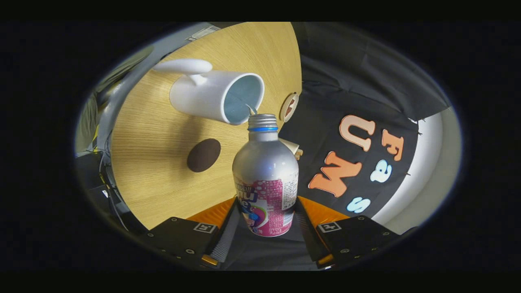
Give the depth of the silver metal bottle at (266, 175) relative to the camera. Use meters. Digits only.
0.107
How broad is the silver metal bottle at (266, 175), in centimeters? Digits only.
6.1
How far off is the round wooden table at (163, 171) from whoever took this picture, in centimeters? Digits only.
16.6
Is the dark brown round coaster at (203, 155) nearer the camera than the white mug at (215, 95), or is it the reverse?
white mug
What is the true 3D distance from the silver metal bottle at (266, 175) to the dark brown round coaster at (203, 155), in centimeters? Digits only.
20.3
